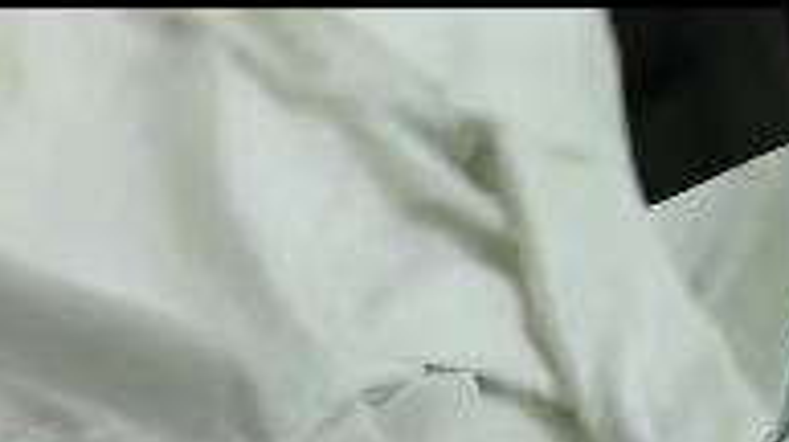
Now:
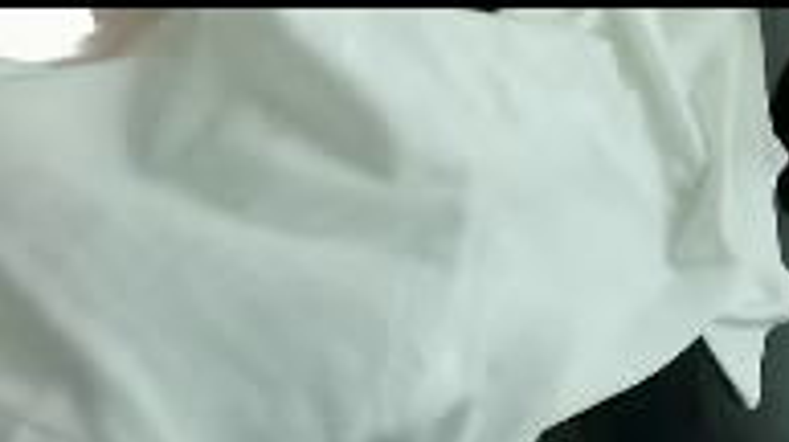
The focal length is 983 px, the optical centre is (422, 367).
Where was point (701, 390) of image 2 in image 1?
hidden
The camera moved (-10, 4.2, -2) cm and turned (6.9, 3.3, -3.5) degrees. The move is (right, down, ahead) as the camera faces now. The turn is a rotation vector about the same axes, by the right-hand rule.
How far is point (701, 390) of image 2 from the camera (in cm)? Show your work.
In image 1: hidden, so can't triangulate
Estimated depth ≈ 56.3 cm
